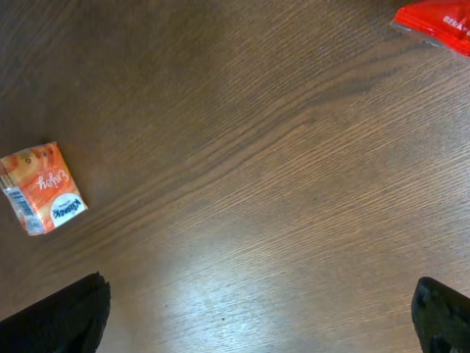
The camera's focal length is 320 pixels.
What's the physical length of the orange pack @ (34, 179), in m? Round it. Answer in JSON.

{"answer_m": 0.07}

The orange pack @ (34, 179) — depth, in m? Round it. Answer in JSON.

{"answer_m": 0.28}

